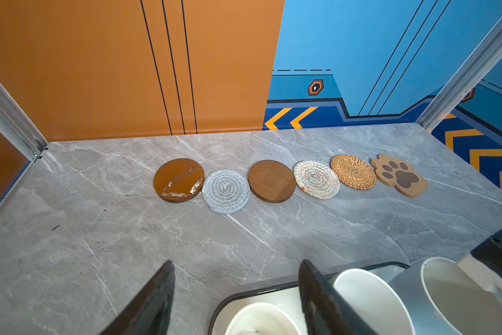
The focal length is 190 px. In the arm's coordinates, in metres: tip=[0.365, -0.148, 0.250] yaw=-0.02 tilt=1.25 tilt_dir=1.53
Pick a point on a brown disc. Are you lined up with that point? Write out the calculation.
Brown disc: at (180, 177)
Where the gripper would land if lowered straight down: (222, 332)
Gap right in the image: about -0.106 m
Gap up in the image: about 0.245 m
Image right, in the arm's axes = (cos(yaw), sin(yaw)) = (cos(-0.02), sin(-0.02)) = (1.000, -0.020)
Image up, in the arm's axes = (-sin(yaw), cos(yaw)) = (0.020, 1.000)
Move = gap right * image right + gap up * image up = -0.106 * (1.000, -0.020) + 0.245 * (0.020, 1.000) = (-0.101, 0.247) m
Target = tip + move = (0.365, -0.148) + (-0.101, 0.247) = (0.264, 0.099) m
Distance to move = sqrt((-0.101)^2 + 0.247^2) = 0.267 m
Lined up (within 0.02 m)? 0.267 >= 0.02, so no
